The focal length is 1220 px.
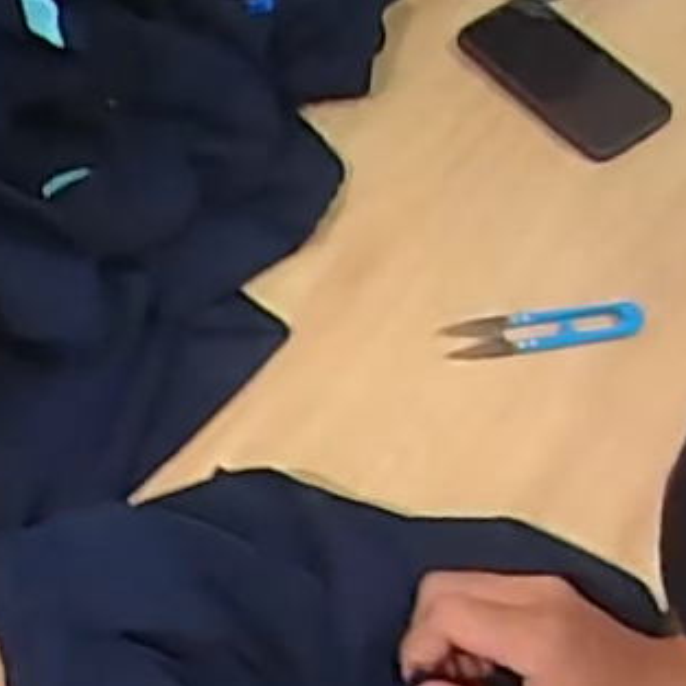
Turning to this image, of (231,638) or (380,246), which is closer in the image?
(231,638)

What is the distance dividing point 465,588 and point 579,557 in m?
0.098

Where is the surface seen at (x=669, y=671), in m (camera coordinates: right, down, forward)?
(0.155, 0.156, 0.584)

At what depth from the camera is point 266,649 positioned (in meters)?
0.579

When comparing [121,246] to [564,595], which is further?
[121,246]

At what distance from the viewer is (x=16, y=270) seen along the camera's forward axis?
2.152 feet

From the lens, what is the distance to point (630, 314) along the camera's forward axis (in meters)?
0.757

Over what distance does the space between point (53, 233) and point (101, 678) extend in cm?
25.7

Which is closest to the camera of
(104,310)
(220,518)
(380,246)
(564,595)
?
(564,595)

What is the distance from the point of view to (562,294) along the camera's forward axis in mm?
769

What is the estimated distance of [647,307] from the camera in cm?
76.0

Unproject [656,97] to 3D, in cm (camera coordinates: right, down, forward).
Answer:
(21.8, -17.1, 85.9)

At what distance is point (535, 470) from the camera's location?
70.0 cm

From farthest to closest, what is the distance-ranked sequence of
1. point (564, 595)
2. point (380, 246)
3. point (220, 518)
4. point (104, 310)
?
point (380, 246) → point (104, 310) → point (220, 518) → point (564, 595)

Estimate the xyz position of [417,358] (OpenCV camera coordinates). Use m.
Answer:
(0.045, 0.009, 0.747)

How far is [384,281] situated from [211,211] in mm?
119

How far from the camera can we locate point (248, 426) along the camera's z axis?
70.9 centimetres

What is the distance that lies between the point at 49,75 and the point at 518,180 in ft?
1.032

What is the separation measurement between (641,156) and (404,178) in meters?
0.162

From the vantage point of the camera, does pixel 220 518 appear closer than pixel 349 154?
Yes

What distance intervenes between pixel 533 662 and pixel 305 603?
0.116 metres

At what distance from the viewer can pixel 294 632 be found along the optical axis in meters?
0.589

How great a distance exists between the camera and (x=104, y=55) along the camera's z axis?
0.737 metres
